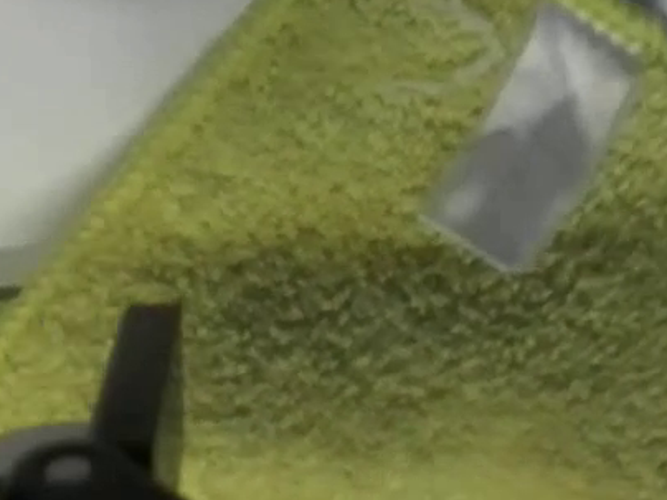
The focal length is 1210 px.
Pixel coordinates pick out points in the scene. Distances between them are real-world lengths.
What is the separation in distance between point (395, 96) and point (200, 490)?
8.2 cm

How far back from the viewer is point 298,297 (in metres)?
0.20

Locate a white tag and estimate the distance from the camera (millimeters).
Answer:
(535,136), 183 millimeters

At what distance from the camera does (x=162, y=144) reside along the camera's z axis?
0.18m

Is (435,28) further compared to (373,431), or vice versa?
(373,431)

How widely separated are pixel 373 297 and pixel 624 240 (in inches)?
1.60

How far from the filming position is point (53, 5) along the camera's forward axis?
17.8 cm

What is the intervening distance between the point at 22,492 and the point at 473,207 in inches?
3.83

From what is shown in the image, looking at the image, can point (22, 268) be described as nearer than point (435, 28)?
No

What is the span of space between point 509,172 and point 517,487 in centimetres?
6.1

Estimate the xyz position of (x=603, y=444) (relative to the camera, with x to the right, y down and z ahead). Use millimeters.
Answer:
(46, 33, 211)

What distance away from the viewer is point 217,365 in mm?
205

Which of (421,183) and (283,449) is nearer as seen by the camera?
(421,183)

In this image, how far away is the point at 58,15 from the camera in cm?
17.8

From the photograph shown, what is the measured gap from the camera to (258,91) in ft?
0.59

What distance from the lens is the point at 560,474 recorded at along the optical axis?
0.21m

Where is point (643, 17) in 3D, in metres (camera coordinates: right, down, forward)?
(0.044, -0.033, 0.174)

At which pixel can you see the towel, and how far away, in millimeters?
(359, 93), 182 millimeters

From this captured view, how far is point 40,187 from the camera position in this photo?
0.19 meters
